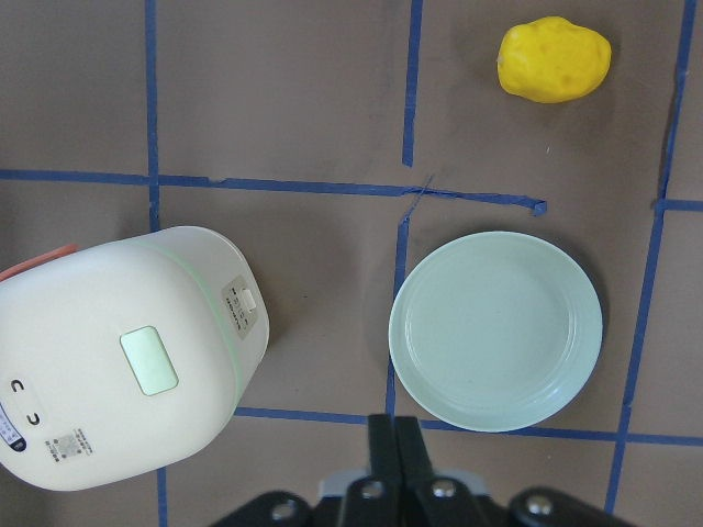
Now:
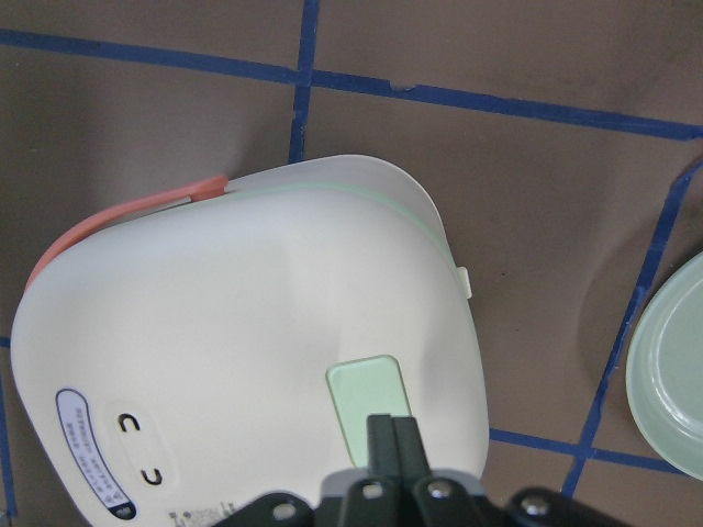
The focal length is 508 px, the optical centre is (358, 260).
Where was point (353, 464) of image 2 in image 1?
[143, 393]
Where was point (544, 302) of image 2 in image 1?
[336, 313]
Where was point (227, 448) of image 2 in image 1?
[73, 393]
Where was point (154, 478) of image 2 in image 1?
[34, 419]
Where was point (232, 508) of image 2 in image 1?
[80, 432]
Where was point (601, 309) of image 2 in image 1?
[375, 313]
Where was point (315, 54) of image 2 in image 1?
[159, 165]
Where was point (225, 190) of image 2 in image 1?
[76, 252]
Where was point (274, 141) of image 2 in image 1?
[139, 222]
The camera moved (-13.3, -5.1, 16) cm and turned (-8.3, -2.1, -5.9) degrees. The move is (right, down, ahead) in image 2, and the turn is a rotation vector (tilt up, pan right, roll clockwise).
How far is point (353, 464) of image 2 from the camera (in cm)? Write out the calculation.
Match in image 1: (143, 393)
Lens distortion: small
Corrected for the turn = (143, 393) rotated by (8.3, 2.1, 5.9) degrees = (161, 295)
Parallax in x = 161 - 353 = -192 px
Pixels from centre = 161 - 358 = -197 px
Depth = (focal length * move right - pixels from centre * move ahead) / parallax = (508 * (-13.3) - (-197) * 16) / (-192) = (-6756.4 - (-3152)) / (-192) = -3604.4 / (-192) = 18.8 cm
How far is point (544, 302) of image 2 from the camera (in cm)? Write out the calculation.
Match in image 1: (336, 313)
Lens distortion: small
Corrected for the turn = (336, 313) rotated by (8.3, 2.1, 5.9) degrees = (353, 238)
Parallax in x = 353 - 544 = -191 px
Pixels from centre = 353 - 358 = -5 px
Depth = (focal length * move right - pixels from centre * move ahead) / parallax = (508 * (-13.3) - (-5) * 16) / (-191) = (-6756.4 - (-80)) / (-191) = -6676.4 / (-191) = 35.0 cm
